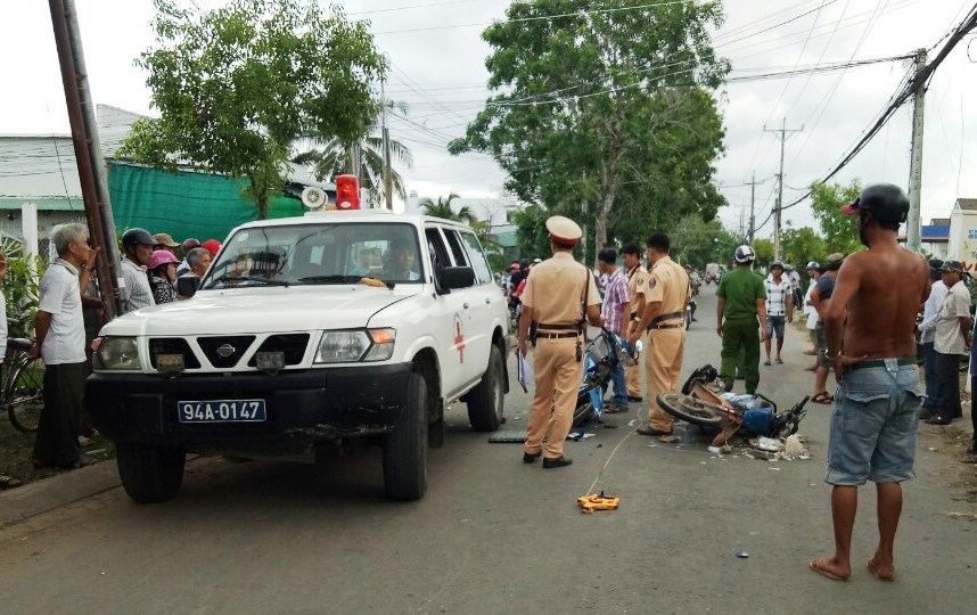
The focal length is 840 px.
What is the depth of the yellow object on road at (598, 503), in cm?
540.6
